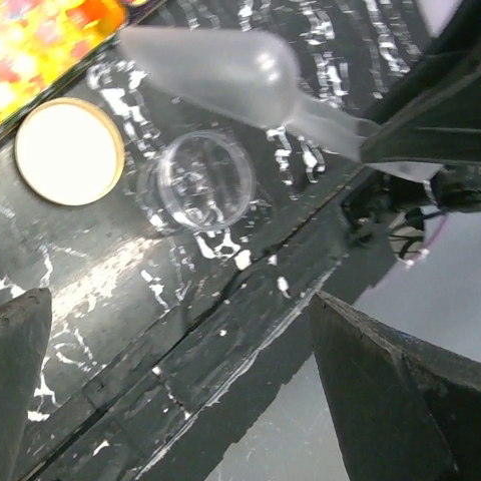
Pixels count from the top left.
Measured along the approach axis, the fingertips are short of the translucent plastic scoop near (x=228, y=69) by 154 mm.
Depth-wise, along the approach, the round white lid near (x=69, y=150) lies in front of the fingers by 203 mm.
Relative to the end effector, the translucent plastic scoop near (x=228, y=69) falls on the right.
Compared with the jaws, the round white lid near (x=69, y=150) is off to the left.
